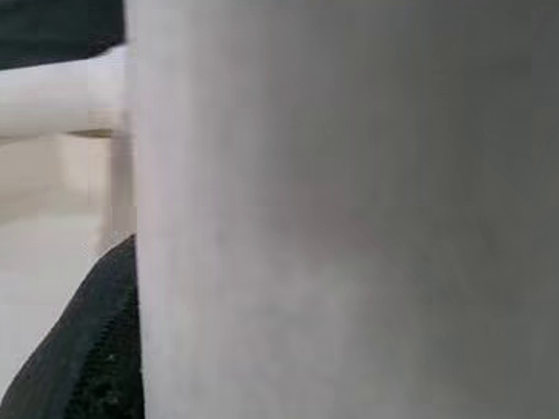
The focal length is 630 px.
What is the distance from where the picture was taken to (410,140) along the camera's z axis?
45 mm

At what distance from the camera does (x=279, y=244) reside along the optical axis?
51 millimetres

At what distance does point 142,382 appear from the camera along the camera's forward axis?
62 mm

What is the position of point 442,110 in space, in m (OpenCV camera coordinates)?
(0.011, -0.007, 0.044)

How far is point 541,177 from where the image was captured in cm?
4.7

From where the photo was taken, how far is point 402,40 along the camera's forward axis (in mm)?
42

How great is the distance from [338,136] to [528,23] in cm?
1.4

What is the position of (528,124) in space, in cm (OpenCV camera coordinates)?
(1.7, -0.6, 4.5)

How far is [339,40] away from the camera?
43 mm

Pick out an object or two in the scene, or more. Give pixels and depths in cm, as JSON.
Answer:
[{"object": "leg", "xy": [391, 151], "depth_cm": 4.6}]

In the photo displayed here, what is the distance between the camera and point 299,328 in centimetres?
5.4

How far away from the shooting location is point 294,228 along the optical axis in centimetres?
5.0

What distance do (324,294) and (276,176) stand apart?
11 millimetres

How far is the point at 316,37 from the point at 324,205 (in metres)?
0.013
